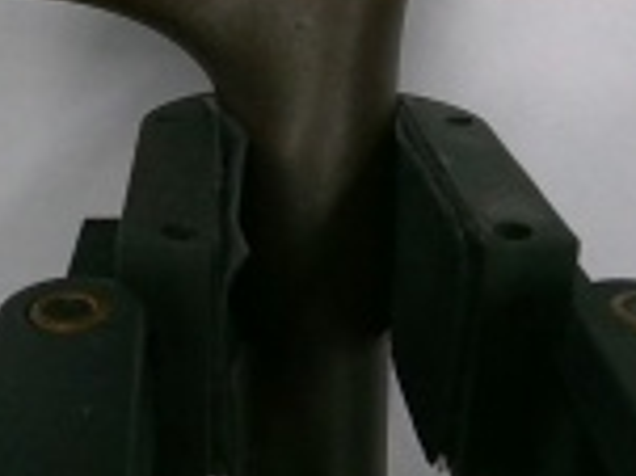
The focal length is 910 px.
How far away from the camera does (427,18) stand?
0.386ft

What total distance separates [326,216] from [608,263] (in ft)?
0.15

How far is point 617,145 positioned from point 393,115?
0.122 feet

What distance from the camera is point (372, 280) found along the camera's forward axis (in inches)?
3.85

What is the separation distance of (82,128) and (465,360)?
60mm

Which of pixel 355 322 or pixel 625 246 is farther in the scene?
pixel 625 246

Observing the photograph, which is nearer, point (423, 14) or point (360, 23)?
point (360, 23)

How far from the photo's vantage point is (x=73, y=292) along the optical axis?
2.95 inches

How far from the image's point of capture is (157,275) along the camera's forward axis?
0.08 m

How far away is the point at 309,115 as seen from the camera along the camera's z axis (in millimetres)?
96

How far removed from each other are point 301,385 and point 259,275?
1.2 centimetres

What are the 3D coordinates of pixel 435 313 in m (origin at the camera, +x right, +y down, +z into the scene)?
(0.010, 0.007, 0.085)

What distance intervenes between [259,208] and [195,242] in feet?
0.07

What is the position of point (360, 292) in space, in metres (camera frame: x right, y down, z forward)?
(0.004, 0.006, 0.097)

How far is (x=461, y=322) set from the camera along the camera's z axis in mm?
78

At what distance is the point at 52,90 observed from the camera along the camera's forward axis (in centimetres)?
11.3

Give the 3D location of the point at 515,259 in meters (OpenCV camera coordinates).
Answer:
(0.016, 0.002, 0.075)

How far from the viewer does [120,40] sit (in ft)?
0.37

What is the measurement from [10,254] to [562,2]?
0.257ft

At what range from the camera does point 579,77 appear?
12.0cm
